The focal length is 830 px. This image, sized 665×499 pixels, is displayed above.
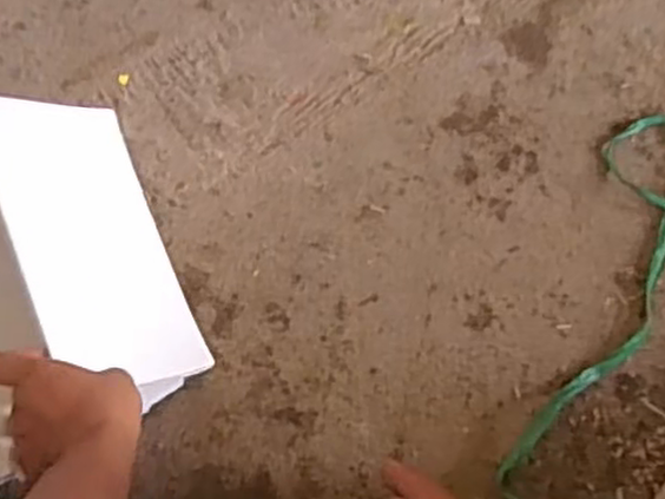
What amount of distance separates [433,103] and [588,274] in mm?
235

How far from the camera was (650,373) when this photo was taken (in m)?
0.755

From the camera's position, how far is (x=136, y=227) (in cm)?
79.0

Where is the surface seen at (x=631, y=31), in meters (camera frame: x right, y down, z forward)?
(0.330, -0.241, 0.893)

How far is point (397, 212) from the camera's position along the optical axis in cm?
83.1

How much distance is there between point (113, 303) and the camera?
72.9 cm

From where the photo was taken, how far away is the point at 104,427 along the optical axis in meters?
0.568

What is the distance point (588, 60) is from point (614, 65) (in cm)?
2.7

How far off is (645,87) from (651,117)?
0.121ft

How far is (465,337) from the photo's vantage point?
78.1 centimetres

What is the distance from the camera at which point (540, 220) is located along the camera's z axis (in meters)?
0.825

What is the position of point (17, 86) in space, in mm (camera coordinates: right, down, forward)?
(-347, -180, 896)

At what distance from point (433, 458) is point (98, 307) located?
1.024 ft

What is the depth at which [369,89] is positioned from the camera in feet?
2.904

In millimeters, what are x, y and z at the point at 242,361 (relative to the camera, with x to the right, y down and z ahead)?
(-82, 98, 779)

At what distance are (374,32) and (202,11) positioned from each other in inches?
7.91

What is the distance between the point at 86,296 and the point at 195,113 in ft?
0.825

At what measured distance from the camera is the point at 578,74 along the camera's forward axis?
88.4 cm
